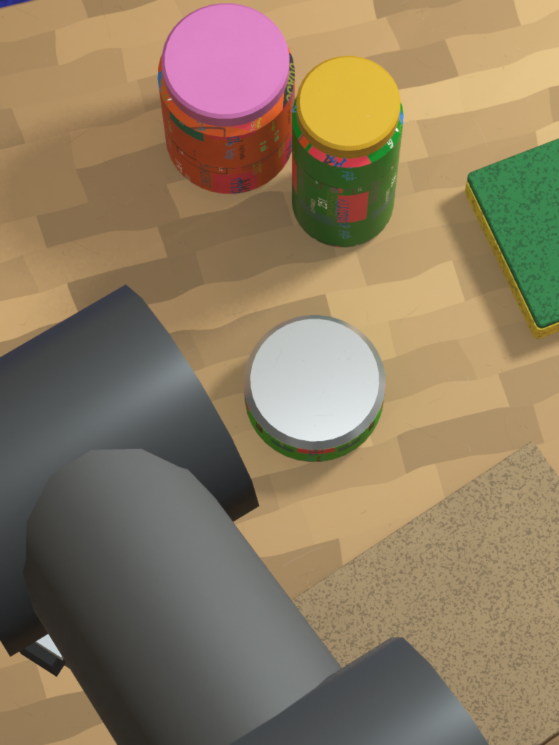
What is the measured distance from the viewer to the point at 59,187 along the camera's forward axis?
1.391m

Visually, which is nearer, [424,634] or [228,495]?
[228,495]

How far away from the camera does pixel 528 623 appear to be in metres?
1.277

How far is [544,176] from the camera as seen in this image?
4.472 ft

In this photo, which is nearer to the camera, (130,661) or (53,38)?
(130,661)

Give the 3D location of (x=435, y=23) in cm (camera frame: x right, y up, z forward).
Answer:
(10.1, 22.6, 142.6)

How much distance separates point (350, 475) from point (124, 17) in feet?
1.119

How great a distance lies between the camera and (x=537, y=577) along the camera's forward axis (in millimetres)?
1285

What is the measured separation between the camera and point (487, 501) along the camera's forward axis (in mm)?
1300

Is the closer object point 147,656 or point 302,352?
point 147,656

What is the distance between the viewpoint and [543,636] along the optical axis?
1.274m

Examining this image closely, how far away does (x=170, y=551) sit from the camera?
0.741 metres

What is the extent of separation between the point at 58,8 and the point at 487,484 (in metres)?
0.424

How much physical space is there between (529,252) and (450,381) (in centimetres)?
9.3

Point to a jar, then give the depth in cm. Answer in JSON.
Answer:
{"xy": [346, 150], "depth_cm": 123.8}

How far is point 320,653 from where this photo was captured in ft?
2.363

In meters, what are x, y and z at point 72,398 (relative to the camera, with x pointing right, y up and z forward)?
(-0.074, -0.009, 0.785)

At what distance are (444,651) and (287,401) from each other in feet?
0.573
